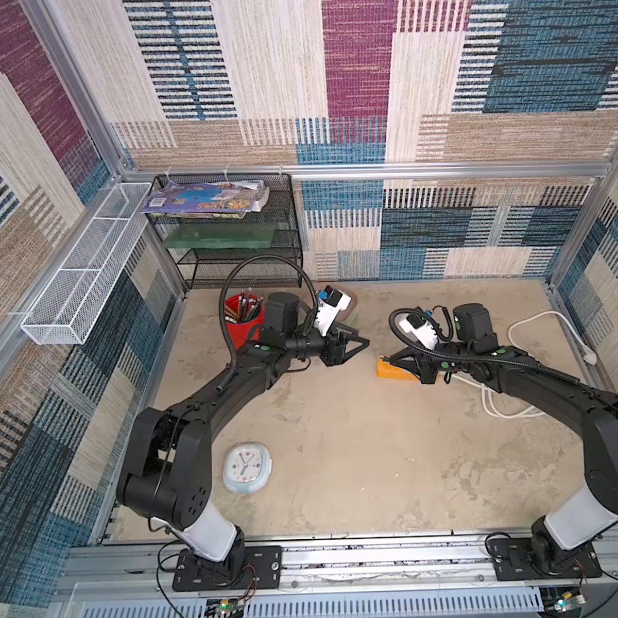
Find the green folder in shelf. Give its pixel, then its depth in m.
(186, 235), 1.008 m
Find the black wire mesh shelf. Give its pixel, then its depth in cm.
(262, 246), 95.1 cm
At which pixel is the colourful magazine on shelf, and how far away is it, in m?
(233, 199), 0.830 m
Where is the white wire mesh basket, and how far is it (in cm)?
(59, 315), 70.6 cm
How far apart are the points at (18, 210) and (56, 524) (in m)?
0.583
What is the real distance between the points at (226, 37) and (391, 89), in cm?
33.6
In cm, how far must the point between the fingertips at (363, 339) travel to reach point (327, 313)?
11.7
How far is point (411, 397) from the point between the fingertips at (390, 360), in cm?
17.9
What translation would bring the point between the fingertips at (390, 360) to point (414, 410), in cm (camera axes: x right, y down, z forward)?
6.9, 13.4, 10.9
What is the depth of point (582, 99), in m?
0.853
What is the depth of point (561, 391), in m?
0.551
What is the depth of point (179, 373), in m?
1.042
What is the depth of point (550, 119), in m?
0.888
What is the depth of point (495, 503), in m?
0.823
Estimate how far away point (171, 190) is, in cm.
91.8
